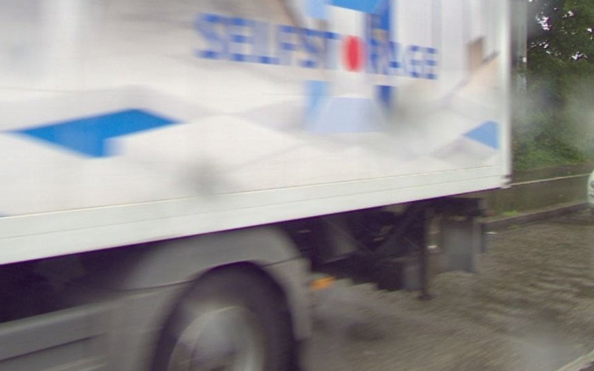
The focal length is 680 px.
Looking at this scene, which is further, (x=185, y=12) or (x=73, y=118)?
(x=185, y=12)

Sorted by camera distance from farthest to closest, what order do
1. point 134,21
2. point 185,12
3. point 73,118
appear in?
point 185,12 → point 134,21 → point 73,118

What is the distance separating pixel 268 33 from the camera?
305 cm

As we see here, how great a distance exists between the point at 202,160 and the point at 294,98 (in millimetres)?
649

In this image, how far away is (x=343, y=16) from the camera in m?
3.45

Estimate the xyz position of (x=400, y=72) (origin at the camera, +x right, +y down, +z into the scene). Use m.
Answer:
(0.56, -0.61, 3.87)

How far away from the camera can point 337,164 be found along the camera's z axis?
3.47 meters

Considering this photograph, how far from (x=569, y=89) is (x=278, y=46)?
21.7 metres

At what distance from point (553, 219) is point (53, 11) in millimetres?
10288

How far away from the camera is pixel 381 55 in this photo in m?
3.75

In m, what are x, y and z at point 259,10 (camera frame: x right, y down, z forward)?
(-0.17, -0.75, 3.00)

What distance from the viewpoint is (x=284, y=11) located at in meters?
3.13

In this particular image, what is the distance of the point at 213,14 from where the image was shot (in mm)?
2790

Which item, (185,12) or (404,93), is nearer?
(185,12)

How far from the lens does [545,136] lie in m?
21.6

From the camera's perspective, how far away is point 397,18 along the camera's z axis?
3860 millimetres

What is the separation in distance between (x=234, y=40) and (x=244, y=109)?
294 mm

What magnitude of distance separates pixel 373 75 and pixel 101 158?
1.78 metres

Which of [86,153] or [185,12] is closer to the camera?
[86,153]

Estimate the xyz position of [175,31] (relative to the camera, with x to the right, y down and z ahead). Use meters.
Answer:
(-0.48, -0.59, 2.63)

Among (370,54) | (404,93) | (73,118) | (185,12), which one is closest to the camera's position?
(73,118)

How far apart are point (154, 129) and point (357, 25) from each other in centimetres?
145

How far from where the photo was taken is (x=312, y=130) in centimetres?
331
